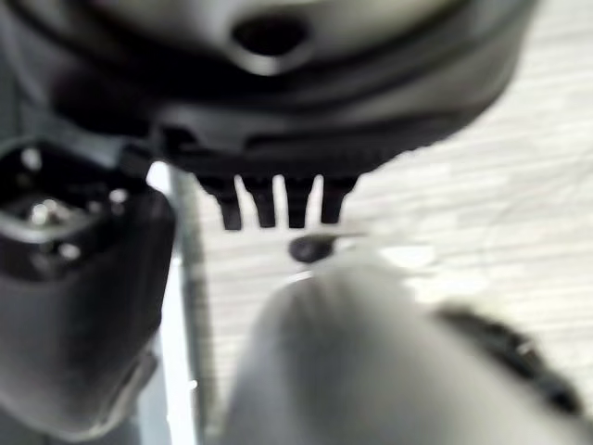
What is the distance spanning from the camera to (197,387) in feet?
1.911

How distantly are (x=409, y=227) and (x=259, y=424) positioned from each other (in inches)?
20.92

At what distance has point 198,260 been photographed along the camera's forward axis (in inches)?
23.45

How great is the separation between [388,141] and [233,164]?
0.121 feet

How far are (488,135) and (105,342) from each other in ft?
2.281

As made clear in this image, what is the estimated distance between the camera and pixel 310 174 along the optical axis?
0.254 ft

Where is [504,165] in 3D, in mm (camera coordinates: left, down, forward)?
(-413, -132, 553)

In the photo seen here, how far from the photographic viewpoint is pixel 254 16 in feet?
0.138

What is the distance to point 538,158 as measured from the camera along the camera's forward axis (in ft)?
1.766

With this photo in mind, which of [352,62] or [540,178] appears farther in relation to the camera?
[540,178]

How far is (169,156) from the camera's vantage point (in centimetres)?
6.4

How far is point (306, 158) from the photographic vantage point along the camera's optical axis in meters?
0.068

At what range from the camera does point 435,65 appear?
48 millimetres

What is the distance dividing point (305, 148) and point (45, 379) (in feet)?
0.267

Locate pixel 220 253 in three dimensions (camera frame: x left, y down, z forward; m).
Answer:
(0.160, 0.046, 0.594)

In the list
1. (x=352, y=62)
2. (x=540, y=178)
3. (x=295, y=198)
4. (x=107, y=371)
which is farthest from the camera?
(x=540, y=178)

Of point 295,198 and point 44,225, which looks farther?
point 295,198

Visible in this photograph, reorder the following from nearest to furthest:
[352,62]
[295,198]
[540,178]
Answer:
[352,62] < [295,198] < [540,178]

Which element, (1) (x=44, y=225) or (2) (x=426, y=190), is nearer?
(1) (x=44, y=225)

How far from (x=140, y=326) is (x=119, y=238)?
0.091 feet

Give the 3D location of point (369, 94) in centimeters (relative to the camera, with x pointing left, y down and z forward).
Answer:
(-1.3, -2.5, 5.1)

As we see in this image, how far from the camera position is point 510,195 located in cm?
55.2

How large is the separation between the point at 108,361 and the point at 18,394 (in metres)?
0.022
